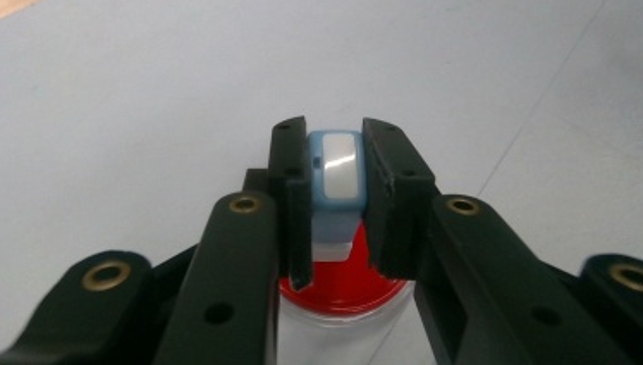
Compute the depth of the red dish located at (x=344, y=284) in camera coordinates.
6.0 in.
Give the 3D distance separating the spot at pixel (x=243, y=145) and the spot at pixel (x=638, y=281).
6.6 in.
camera distance: the spot at pixel (x=9, y=111) less than the spot at pixel (x=623, y=42)? (Y/N)
Y.
Does the camera see the spot at pixel (x=638, y=281) from a shorter distance than the spot at pixel (x=243, y=145)? (Y/N)
Y.
How far into the scene is the spot at pixel (x=81, y=47), counting from the camera?
8.6 in.
Can you tell how far the spot at pixel (x=453, y=181) is from the camera?
7.9 in.
Tell me how far into the scene the spot at pixel (x=308, y=231) sits, measured from the camera.
3.6 in.
How far do you reckon the spot at pixel (x=81, y=47) is from the red dish located at (x=344, y=284)?
8.2 in.
